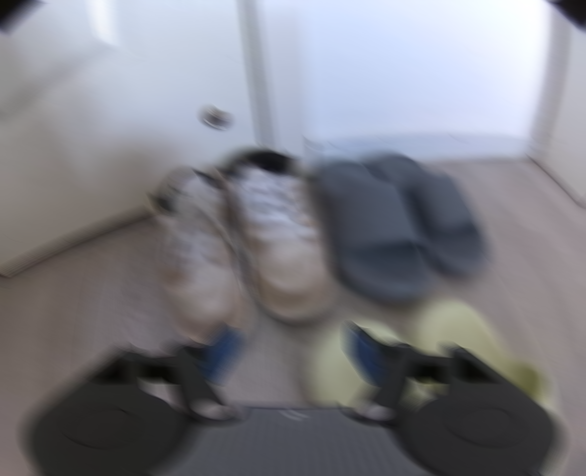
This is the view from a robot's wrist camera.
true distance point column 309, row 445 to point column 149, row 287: 335 millimetres
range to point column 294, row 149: 389 millimetres
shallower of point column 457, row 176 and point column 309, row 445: point column 309, row 445
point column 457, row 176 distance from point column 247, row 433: 542 millimetres
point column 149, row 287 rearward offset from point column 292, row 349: 58 millimetres
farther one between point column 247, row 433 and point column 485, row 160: point column 485, row 160
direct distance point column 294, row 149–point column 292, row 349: 287 millimetres
